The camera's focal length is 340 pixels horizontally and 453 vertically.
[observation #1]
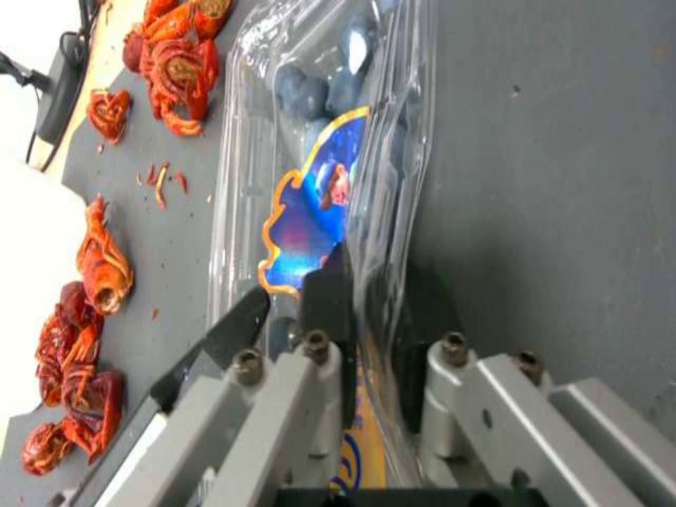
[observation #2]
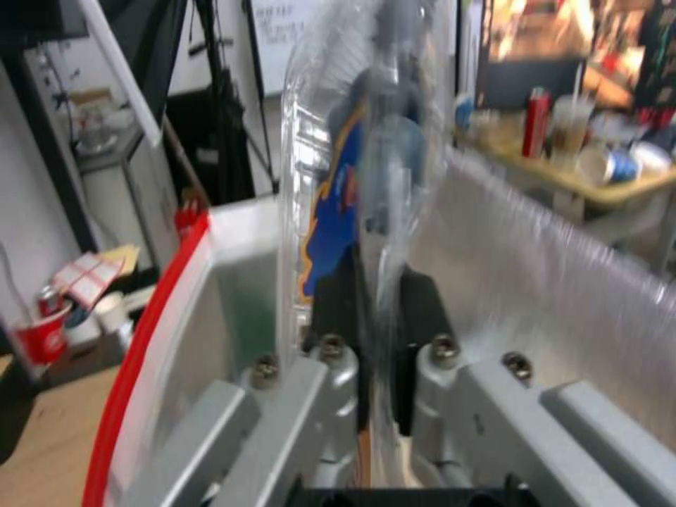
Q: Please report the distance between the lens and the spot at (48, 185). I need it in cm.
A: 102.9 cm
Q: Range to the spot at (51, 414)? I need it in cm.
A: 54.7 cm
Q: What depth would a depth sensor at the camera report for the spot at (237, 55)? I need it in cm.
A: 217.3 cm
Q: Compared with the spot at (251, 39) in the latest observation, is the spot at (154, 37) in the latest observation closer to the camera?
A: yes
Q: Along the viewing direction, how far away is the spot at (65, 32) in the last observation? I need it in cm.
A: 96.3 cm
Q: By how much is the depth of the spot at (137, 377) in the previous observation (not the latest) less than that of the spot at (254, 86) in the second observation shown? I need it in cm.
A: 202.1 cm
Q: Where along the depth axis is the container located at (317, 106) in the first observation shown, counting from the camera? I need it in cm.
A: 15.1 cm
